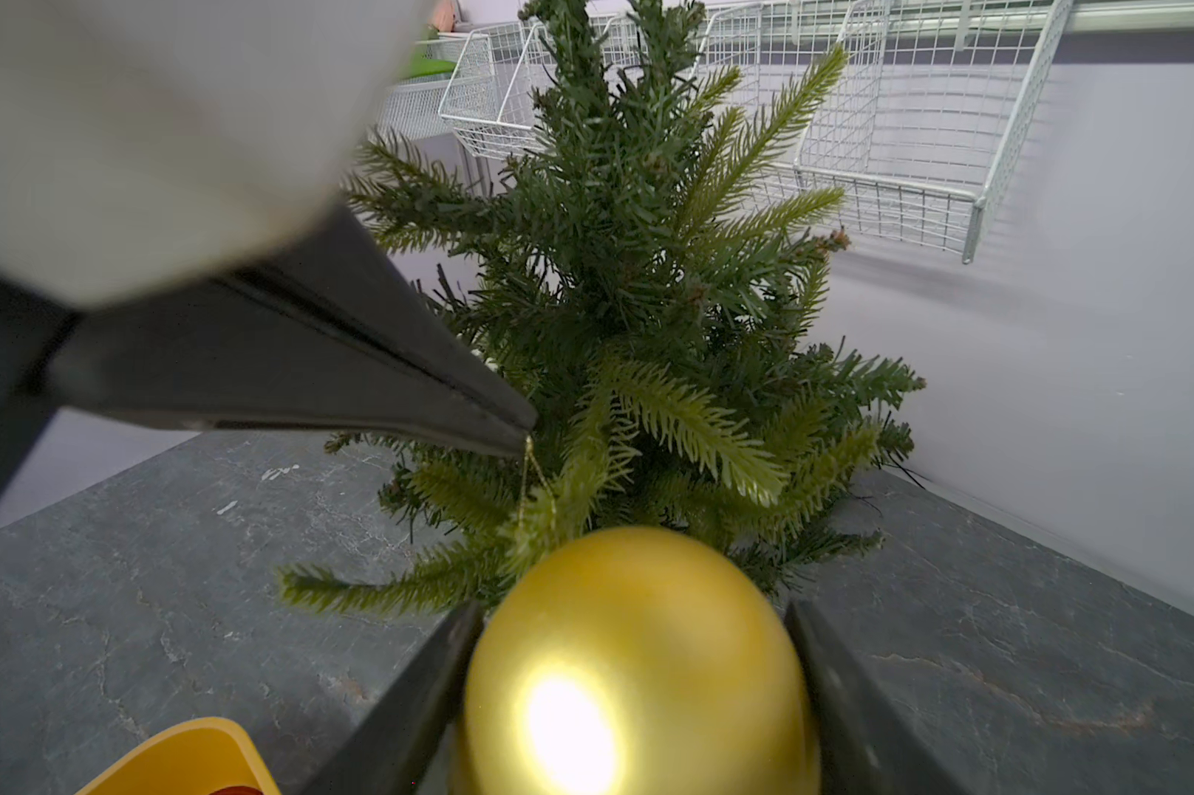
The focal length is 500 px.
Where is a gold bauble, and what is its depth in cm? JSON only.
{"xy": [639, 700], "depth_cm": 6.8}
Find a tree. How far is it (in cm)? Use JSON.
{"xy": [634, 170], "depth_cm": 18.5}
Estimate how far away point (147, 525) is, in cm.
51.9
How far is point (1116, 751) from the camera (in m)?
0.32
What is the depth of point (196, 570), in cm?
46.8
